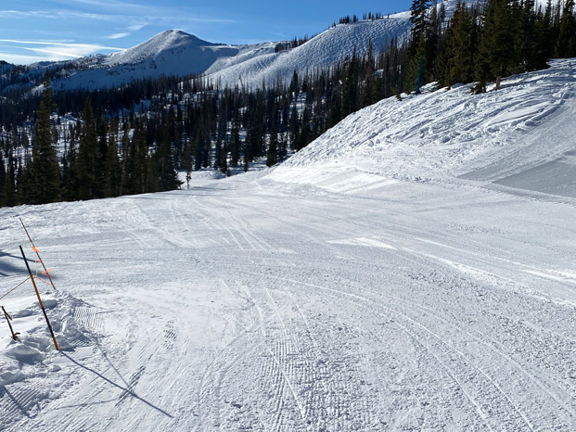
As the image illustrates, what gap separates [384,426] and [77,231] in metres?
11.8

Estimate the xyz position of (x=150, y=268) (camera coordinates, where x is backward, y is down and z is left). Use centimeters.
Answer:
(-994, 114, 297)

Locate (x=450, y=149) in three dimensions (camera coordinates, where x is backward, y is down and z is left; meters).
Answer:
(-26.65, -3.55, -8.81)

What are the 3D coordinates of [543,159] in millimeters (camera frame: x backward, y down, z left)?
(-22350, -2476, -11514)

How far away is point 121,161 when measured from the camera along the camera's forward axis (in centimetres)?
5291

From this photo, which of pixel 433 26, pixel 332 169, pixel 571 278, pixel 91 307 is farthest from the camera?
pixel 433 26

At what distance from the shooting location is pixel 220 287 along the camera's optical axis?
8.52 m

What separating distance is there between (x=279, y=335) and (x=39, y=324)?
3.20 metres

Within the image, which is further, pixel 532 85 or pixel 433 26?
pixel 433 26

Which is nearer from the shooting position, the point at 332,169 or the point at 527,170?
the point at 527,170

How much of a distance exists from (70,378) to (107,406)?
75 cm

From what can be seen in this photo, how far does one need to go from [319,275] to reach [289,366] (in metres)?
3.95

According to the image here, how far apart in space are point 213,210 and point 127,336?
1139cm

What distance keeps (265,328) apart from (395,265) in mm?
4210

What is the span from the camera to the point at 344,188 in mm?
22816

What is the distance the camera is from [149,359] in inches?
216

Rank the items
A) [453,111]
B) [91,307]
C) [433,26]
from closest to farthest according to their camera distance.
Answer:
1. [91,307]
2. [453,111]
3. [433,26]

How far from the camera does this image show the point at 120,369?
17.0 feet

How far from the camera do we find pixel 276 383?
5006mm

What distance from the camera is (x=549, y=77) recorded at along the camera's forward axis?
36618 millimetres

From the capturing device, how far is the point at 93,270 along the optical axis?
9.84m

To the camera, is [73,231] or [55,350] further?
[73,231]

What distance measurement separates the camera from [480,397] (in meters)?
4.80
